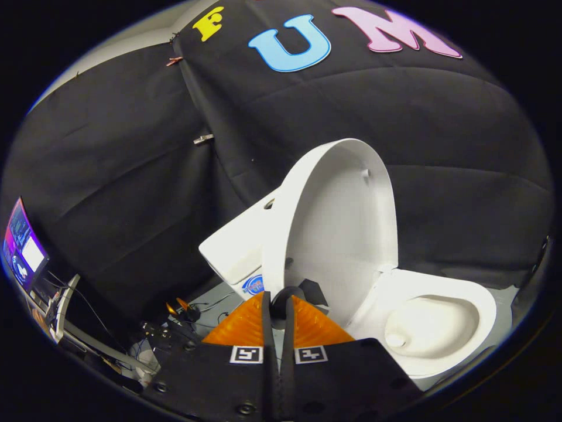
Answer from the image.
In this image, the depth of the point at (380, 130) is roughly 20 inches.
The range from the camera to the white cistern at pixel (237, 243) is 11 inches.
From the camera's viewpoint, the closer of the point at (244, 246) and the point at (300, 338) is the point at (300, 338).
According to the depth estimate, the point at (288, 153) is 32 inches from the camera.
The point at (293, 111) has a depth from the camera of 26 inches.
